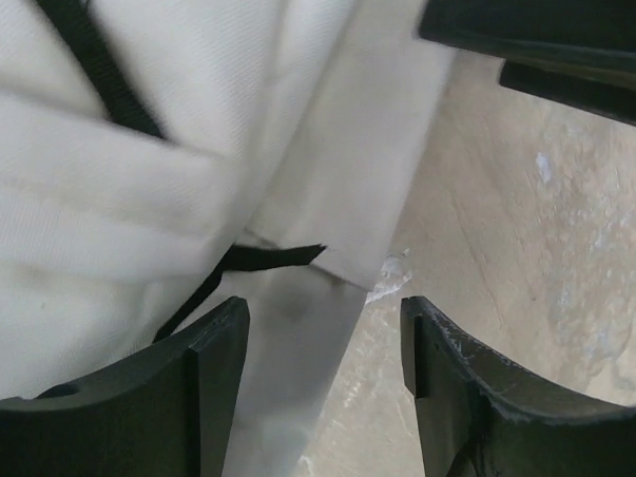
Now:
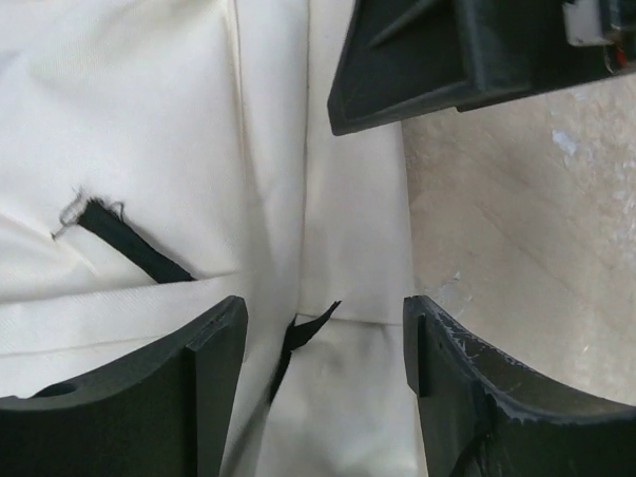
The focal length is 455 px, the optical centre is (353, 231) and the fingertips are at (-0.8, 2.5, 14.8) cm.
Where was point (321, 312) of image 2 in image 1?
[282, 243]
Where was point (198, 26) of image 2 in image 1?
out of view
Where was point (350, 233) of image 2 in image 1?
[347, 165]
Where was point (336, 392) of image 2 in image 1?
[262, 336]
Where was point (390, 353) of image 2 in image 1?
[338, 313]
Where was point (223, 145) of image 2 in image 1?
out of view
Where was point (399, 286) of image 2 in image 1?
[379, 247]
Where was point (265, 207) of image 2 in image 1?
[274, 88]
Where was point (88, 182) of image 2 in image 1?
out of view
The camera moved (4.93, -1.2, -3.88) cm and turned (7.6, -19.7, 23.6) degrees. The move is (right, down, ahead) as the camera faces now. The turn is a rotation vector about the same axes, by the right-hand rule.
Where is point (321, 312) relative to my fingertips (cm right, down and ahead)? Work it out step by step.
In image 1: (282, 243)
Lens distortion: small
Corrected for the turn = (282, 243) rotated by (-7.6, 19.7, -23.6) degrees = (460, 299)
Shift in x = 460 - 321 = 139 px
Pixels from centre = 460 - 353 = 107 px
Depth = (focal length * move right - pixels from centre * move ahead) / shift = (455 * 4.93 - 107 * (-3.88)) / 139 = (2243.15 - (-415.16)) / 139 = 2658.31 / 139 = 19.1 cm
Right of the camera = (x - centre x) * depth / focal length = (321 - 353) * 19.1 / 455 = -1.3 cm
Down from the camera = (y - centre y) * depth / focal length = (312 - 231) * 19.1 / 455 = 3.4 cm
From the fingertips = (right, down, depth) - fingertips = (-1.3, 3.4, 19.1) - (-0.8, 2.5, 14.8) = (-0.5, 0.9, 4.3) cm
Would the fingertips close on that exact spot? no
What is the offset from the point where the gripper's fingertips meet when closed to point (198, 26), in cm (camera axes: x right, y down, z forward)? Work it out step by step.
In image 1: out of view, so can't triangulate
Depth by eye ≈ 19.8 cm
Right of the camera = (x - centre x) * depth / focal length = (198 - 353) * 19.8 / 455 = -6.7 cm
Down from the camera = (y - centre y) * depth / focal length = (26 - 231) * 19.8 / 455 = -8.9 cm
From the fingertips = (right, down, depth) - fingertips = (-6.7, -8.9, 19.8) - (-0.8, 2.5, 14.8) = (-5.9, -11.4, 5.0) cm
Would the fingertips close on that exact spot? no
